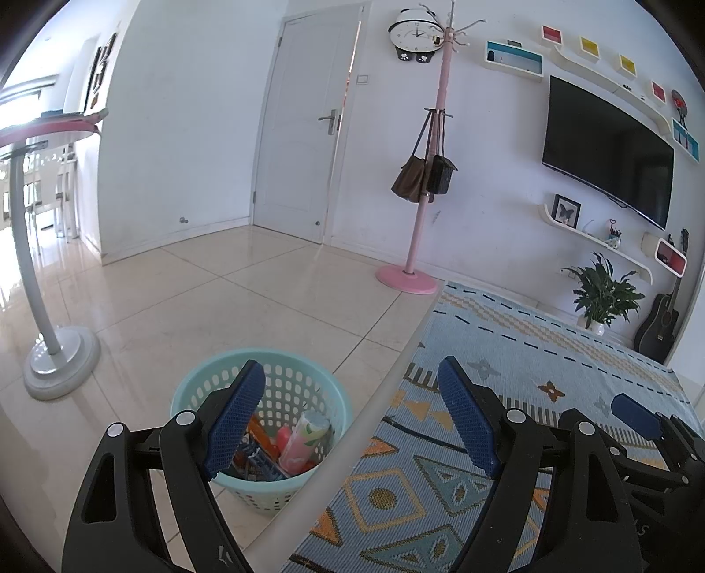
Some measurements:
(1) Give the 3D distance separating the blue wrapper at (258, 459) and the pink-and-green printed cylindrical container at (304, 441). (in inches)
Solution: Around 3.5 in.
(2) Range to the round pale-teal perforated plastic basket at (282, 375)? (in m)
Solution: That's 0.464 m.
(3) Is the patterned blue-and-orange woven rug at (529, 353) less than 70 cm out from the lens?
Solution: Yes.
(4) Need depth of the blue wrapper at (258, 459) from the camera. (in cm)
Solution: It's roughly 37.6 cm from the lens.
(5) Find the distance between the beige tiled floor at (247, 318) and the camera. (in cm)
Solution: The camera is 97.6 cm from the beige tiled floor at (247, 318).
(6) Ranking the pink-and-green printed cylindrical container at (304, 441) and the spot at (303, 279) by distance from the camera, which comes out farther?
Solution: Farther: the spot at (303, 279)
